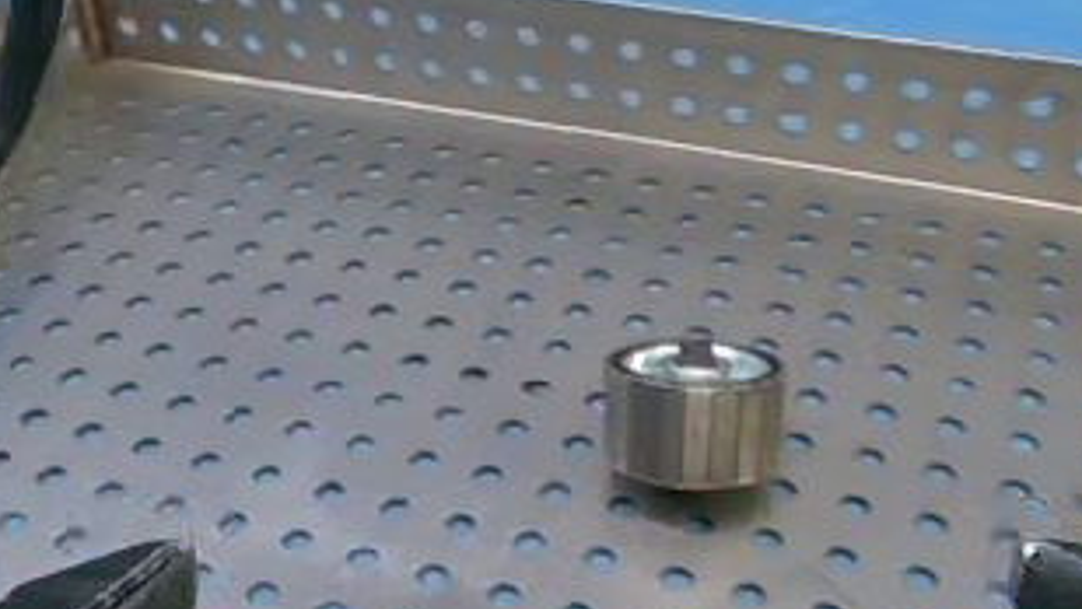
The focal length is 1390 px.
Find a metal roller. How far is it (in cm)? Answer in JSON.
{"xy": [695, 404], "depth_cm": 26.6}
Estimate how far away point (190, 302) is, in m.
0.351
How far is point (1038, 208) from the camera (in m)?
0.358
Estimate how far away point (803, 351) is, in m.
0.324
